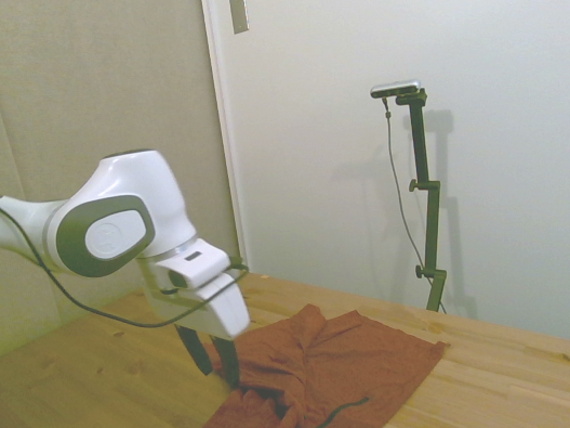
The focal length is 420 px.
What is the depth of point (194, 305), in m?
0.55
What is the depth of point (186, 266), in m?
0.51
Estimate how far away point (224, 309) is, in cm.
50.6
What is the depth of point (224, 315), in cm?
50.4
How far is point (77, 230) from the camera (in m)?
0.44
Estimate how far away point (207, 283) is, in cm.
51.3
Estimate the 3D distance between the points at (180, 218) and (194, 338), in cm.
19.8
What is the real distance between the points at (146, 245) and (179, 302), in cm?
11.8
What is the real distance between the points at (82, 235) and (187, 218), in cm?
14.3
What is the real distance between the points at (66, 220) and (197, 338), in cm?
27.6
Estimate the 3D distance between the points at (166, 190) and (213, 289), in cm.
13.5
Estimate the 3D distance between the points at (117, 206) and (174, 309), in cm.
19.4
